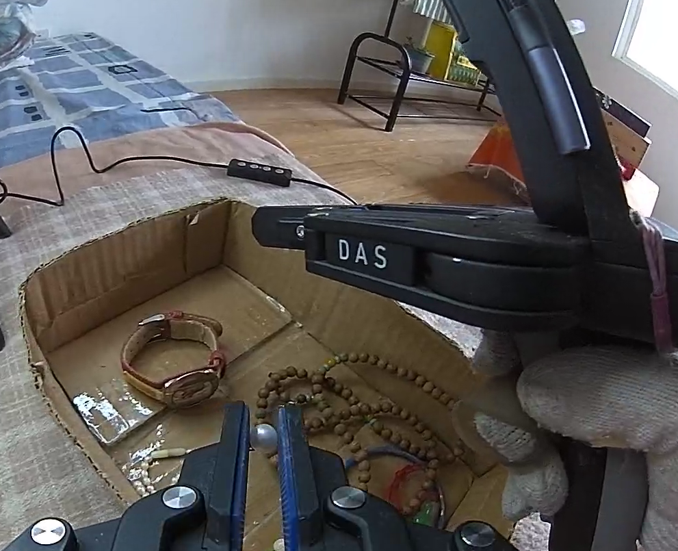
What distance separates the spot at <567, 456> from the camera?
0.113 metres
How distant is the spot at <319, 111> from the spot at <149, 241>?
1.634 metres
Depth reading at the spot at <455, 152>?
1.801 metres
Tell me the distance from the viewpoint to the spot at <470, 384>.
0.230 metres
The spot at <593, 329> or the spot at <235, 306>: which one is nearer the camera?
The spot at <593, 329>
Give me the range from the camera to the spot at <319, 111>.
1.731 metres
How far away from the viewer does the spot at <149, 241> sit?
0.249 metres
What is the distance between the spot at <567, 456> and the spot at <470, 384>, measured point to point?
0.118 metres
